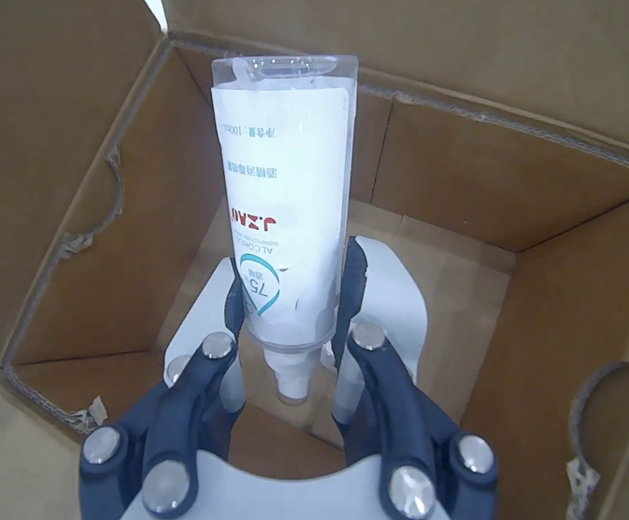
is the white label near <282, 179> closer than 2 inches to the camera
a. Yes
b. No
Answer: b
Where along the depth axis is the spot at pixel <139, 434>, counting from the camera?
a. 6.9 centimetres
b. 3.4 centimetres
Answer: a
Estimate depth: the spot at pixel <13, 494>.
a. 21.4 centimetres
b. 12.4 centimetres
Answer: b
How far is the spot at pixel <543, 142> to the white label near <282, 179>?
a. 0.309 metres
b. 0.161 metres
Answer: b
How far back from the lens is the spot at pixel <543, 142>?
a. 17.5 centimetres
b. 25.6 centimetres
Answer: a
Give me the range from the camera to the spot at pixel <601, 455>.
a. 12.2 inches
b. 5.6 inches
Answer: b
